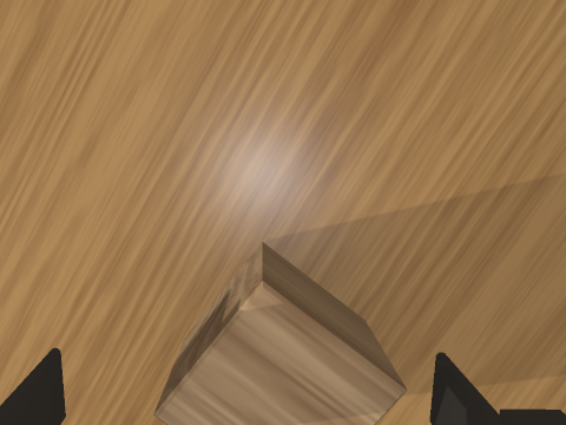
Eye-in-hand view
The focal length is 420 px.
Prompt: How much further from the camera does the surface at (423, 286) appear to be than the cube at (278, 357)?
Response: around 4.9 centimetres

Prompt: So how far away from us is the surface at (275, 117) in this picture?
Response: around 14.5 centimetres

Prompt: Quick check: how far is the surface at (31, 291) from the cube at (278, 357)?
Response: around 10.1 centimetres

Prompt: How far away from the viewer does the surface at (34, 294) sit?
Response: around 15.0 centimetres

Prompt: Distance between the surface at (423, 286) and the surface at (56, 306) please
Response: around 13.5 centimetres

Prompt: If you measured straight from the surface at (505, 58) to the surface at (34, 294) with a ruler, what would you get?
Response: around 18.3 centimetres

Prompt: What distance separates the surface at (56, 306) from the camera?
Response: around 15.1 centimetres

